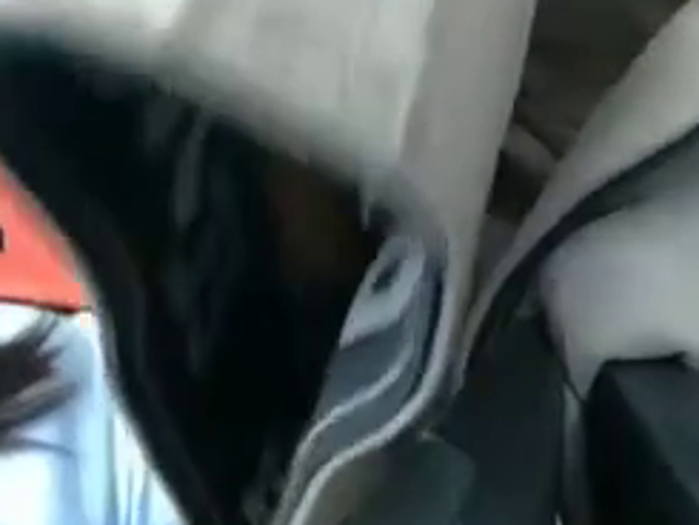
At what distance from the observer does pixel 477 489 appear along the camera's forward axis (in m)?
0.063

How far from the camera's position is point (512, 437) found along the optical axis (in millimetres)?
70

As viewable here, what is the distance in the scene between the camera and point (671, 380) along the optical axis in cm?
8.1

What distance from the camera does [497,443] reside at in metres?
0.069

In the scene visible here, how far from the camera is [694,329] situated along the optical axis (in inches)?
3.48

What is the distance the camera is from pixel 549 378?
81 millimetres
